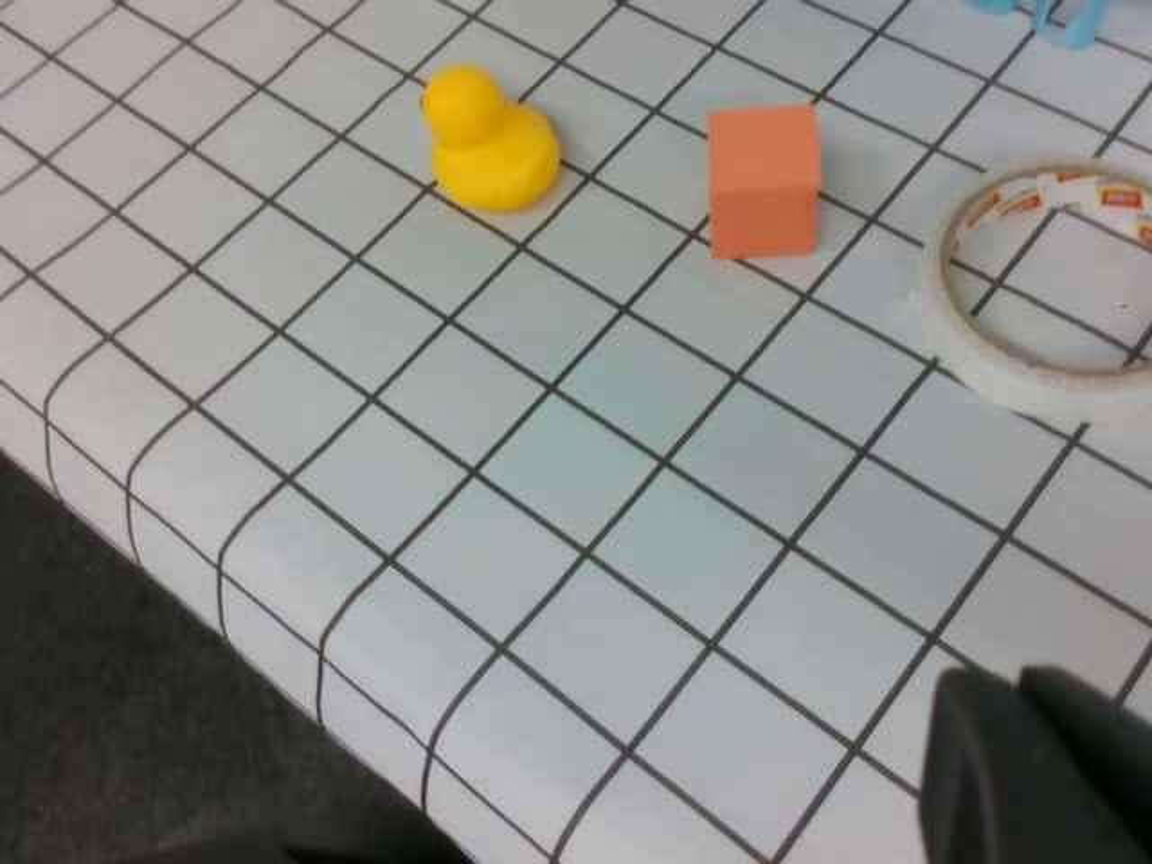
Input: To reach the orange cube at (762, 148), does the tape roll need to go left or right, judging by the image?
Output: left
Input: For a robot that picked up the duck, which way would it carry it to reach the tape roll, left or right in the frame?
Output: right
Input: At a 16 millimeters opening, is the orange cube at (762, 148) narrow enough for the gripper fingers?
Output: no
